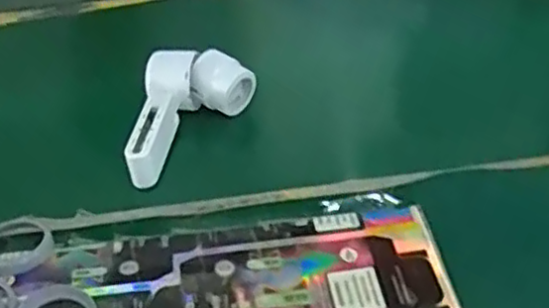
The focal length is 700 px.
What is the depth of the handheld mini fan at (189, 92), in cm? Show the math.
Endpoints: (129, 177), (254, 73)
Physical size ≈ 14.9 cm
Apparent size = sqrt((254 - 129)^2 + (177 - 73)^2) = 163 px
Depth = focal length * physical size / apparent size = 700 * 14.9 / 163 = 64.0 cm
